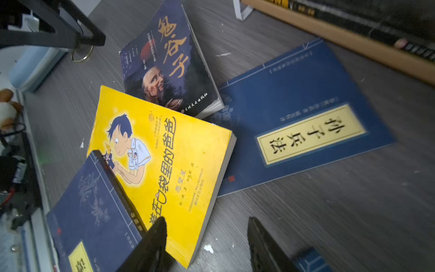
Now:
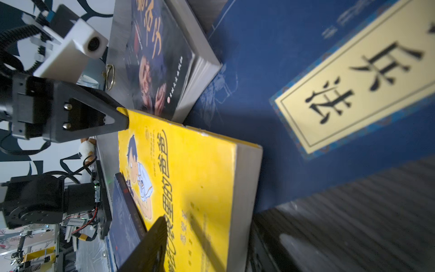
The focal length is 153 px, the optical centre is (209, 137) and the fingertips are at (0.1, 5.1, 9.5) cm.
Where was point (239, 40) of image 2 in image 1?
[241, 100]
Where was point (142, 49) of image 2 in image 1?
[156, 62]
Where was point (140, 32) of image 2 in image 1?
[156, 48]
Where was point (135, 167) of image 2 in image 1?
[125, 142]
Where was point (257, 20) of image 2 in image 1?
[253, 96]
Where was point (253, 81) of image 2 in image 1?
[247, 124]
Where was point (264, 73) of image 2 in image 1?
[254, 122]
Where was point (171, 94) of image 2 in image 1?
[187, 109]
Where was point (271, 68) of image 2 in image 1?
[257, 122]
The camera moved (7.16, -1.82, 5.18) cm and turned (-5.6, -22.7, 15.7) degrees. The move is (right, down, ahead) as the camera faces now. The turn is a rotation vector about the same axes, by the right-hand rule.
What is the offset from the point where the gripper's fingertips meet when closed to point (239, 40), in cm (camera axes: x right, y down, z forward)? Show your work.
In image 1: (241, 100)
Lens distortion: small
Without the rotation = (241, 100) rotated by (5.6, 22.7, -15.7) degrees = (299, 57)
Parallax in x = 299 − 239 = 60 px
Pixels from centre = 299 − 209 = 90 px
Depth = (focal length × move right − pixels from centre × move ahead) / parallax = (153 × 7.16 − 90 × 5.18) / 60 = (1095.48 − 466.2) / 60 = 629.28 / 60 = 10.5 cm
Right of the camera ≈ 2.1 cm
Down from the camera ≈ -6.2 cm
From the fingertips = (right, down, depth) − fingertips = (2.1, -6.2, 10.5) − (0.1, 5.1, 9.5) = (2.0, -11.3, 1.0) cm
Would the fingertips close on that exact spot? no
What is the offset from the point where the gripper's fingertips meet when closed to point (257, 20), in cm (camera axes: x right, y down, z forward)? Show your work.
In image 1: (253, 96)
Lens distortion: small
Without the rotation = (253, 96) rotated by (5.6, 22.7, -15.7) degrees = (314, 46)
Parallax in x = 314 − 257 = 57 px
Pixels from centre = 314 − 209 = 105 px
Depth = (focal length × move right − pixels from centre × move ahead) / parallax = (153 × 7.16 − 105 × 5.18) / 57 = (1095.48 − 543.9) / 57 = 551.58 / 57 = 9.7 cm
Right of the camera ≈ 3.1 cm
Down from the camera ≈ -7.0 cm
From the fingertips = (right, down, depth) − fingertips = (3.1, -7.0, 9.7) − (0.1, 5.1, 9.5) = (3.0, -12.1, 0.2) cm
Would the fingertips close on that exact spot? no
